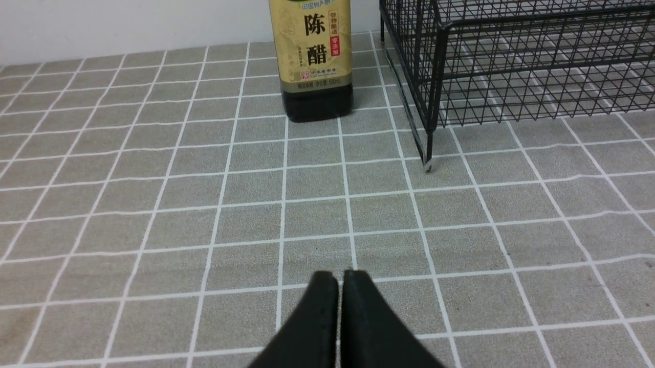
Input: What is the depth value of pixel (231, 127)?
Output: ~17.0 inches
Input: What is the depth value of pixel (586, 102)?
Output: ~16.3 inches
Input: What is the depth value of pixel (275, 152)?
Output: ~15.7 inches
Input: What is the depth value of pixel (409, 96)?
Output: ~17.4 inches
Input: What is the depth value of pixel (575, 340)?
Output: ~9.8 inches
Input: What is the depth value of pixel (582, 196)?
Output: ~13.0 inches
